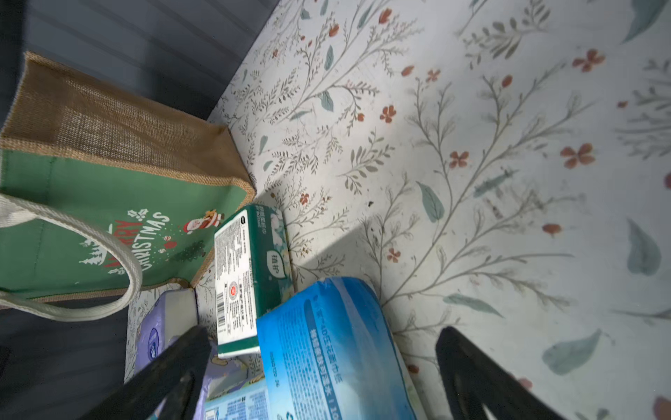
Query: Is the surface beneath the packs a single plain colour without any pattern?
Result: No, the surface is decorated with a pattern of leaves and flowers.
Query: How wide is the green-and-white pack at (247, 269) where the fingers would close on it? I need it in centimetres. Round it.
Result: Roughly 9 cm.
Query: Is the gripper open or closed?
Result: The gripper is open.
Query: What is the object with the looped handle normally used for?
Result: It is a bag, which is normally used for carrying items.
